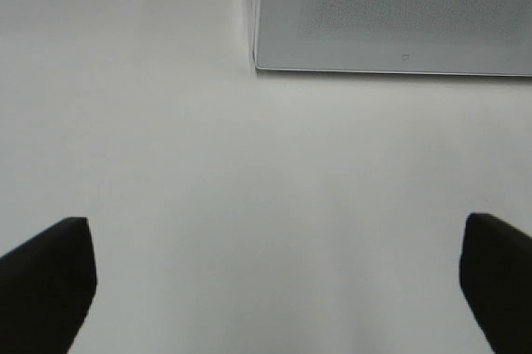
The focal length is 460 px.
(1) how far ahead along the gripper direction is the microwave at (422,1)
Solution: Around 375mm
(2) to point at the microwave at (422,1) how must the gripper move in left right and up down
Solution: Right by 148mm, up by 29mm
